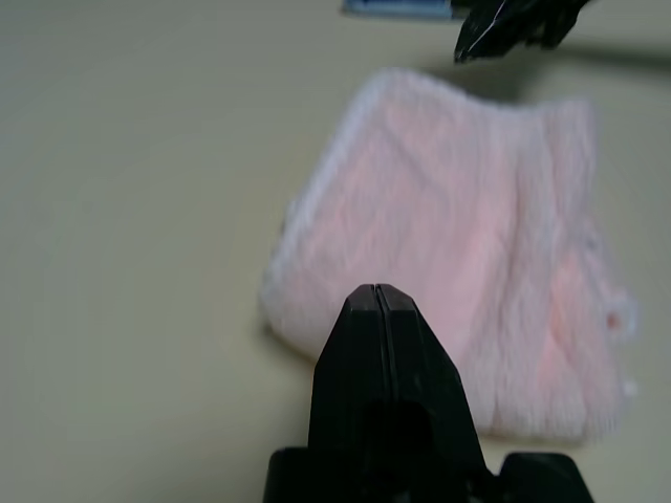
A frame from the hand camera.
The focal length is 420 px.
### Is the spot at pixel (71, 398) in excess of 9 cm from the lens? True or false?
true

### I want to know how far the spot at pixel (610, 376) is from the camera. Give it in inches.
Roughly 6.1 in.

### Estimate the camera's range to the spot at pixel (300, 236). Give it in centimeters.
Depth: 19.1 cm.

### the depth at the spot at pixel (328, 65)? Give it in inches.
14.2 in from the camera.

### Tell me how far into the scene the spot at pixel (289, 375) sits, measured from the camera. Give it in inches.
Roughly 6.5 in.

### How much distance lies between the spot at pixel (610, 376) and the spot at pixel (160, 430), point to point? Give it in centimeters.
It's about 17.2 cm.

